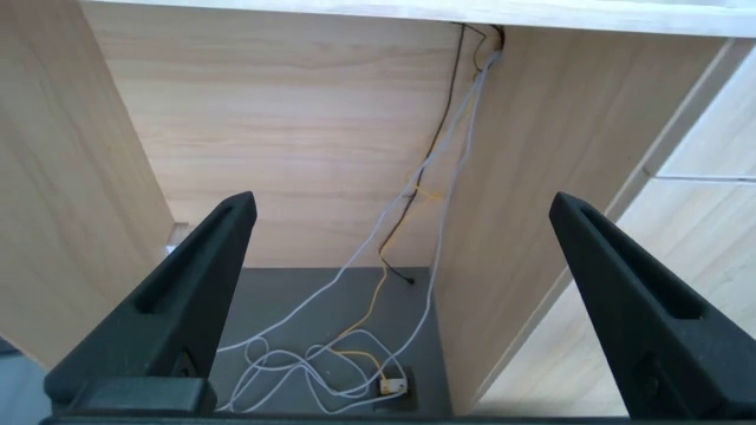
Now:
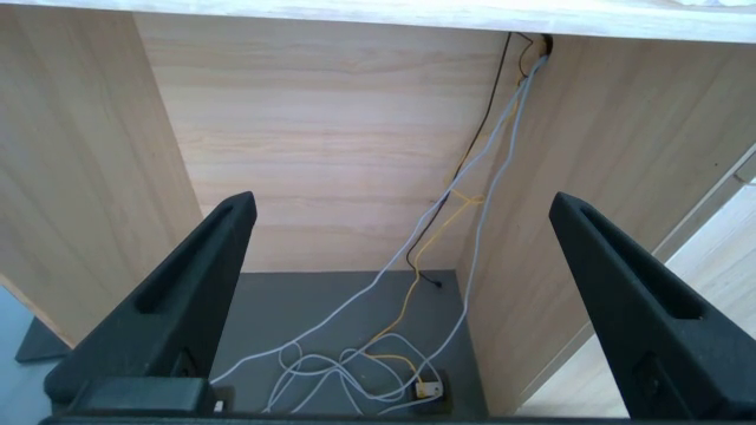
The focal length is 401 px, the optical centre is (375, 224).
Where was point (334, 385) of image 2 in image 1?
[298, 380]
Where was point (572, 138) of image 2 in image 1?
[519, 133]
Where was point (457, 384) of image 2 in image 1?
[422, 380]
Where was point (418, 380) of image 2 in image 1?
[382, 376]
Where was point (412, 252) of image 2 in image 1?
[383, 248]
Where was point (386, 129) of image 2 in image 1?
[347, 124]
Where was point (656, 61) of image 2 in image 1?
[584, 55]
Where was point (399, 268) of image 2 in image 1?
[367, 265]
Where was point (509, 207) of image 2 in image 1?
[470, 203]
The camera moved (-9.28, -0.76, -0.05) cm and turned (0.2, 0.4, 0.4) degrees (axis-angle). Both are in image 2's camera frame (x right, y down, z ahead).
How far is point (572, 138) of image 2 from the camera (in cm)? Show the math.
Match in image 1: (519, 133)
Lens distortion: small
Corrected for the turn = (519, 133) rotated by (-0.2, -0.4, -0.4) degrees = (515, 134)
Disparity in x = 515 - 572 = -57 px
Pixels from centre = 515 - 375 = 140 px
Depth = (focal length × move right - pixels from centre × move ahead) / disparity = (401 × (-9.28) - 140 × (-0.05)) / (-57) = (-3721.28 - (-7)) / (-57) = -3714.28 / (-57) = 65.2 cm
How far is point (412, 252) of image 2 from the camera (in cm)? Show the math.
Match in image 1: (383, 248)
Lens distortion: small
Corrected for the turn = (383, 248) rotated by (-0.2, -0.4, -0.4) degrees = (380, 249)
Disparity in x = 380 - 412 = -32 px
Pixels from centre = 380 - 375 = 5 px
Depth = (focal length × move right - pixels from centre × move ahead) / disparity = (401 × (-9.28) - 5 × (-0.05)) / (-32) = (-3721.28 - (-0.25)) / (-32) = -3721.03 / (-32) = 116.3 cm
